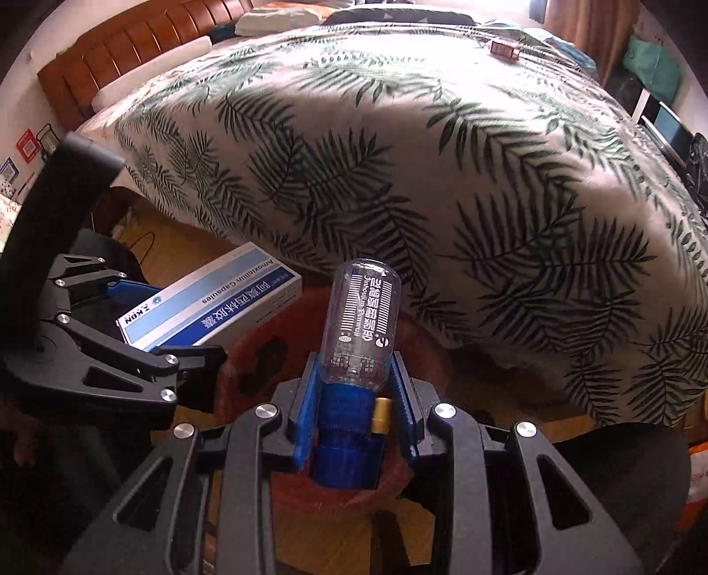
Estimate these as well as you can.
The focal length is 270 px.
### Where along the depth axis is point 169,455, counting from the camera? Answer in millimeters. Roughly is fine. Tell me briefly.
Looks like 50 mm.

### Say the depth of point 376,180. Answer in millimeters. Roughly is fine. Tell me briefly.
About 194 mm.

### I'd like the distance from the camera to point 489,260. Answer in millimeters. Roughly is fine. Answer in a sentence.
It's roughly 183 mm from the lens.

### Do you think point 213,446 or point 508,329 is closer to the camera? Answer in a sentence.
Pretty sure it's point 213,446.

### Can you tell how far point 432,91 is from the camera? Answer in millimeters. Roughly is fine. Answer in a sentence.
It's about 151 mm away.

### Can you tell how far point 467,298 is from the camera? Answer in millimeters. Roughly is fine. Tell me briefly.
Maybe 230 mm.

